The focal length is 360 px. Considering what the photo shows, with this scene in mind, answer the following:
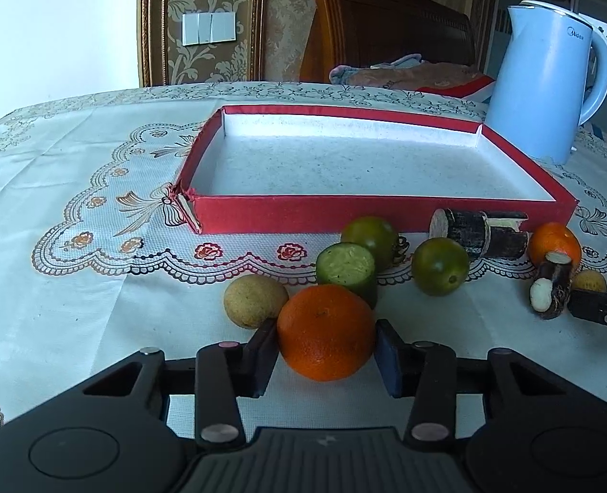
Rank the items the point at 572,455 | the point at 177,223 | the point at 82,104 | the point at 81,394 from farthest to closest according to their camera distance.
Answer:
the point at 82,104 > the point at 177,223 > the point at 81,394 > the point at 572,455

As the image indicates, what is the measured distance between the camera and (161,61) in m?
0.79

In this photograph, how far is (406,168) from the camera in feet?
1.11

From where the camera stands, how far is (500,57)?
2.86 meters

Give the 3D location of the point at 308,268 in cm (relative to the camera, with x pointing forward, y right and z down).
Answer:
(21.7, 0.3, 1.3)

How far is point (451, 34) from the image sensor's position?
192.2 centimetres

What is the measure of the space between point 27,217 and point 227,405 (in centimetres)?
28.6

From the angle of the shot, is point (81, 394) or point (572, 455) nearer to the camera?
point (572, 455)

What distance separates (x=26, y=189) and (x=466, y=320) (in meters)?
0.40

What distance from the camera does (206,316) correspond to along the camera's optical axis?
18.2 centimetres

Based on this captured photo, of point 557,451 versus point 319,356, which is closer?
point 557,451

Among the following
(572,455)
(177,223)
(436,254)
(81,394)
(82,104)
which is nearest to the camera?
(572,455)

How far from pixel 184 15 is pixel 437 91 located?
90.3 centimetres

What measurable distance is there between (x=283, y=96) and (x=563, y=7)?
3.65m

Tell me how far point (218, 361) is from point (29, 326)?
151 mm

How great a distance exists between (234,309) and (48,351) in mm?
107

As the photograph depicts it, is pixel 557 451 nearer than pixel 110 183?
Yes

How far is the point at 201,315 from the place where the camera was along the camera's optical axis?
18.2 cm

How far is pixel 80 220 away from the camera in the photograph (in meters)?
0.24

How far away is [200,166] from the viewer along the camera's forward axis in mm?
273

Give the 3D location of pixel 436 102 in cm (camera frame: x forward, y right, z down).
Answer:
(61.7, 25.2, -27.8)

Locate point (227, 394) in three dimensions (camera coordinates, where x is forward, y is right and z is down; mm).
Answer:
(76, -18, 34)

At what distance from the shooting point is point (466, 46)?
2162mm
